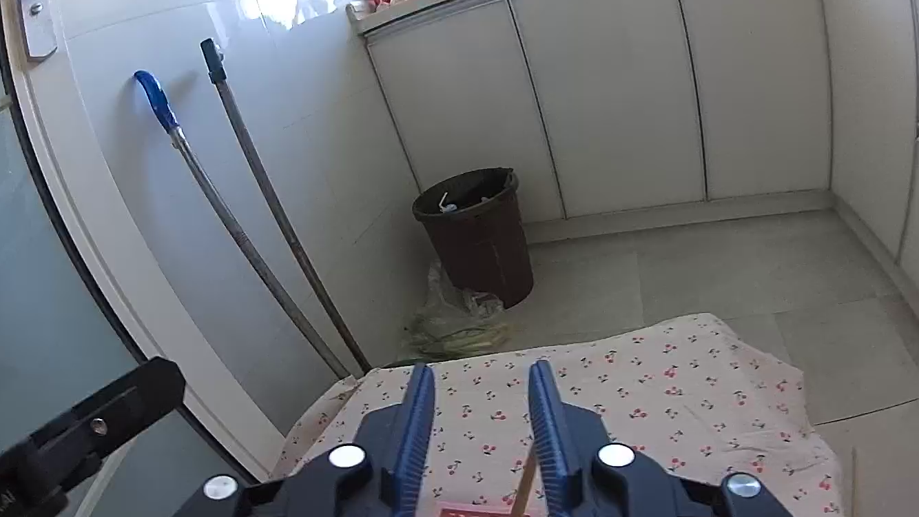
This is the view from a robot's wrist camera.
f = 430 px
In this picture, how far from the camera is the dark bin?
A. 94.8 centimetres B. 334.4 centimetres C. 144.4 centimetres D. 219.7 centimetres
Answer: A
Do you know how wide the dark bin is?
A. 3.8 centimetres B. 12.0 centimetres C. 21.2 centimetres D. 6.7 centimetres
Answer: C
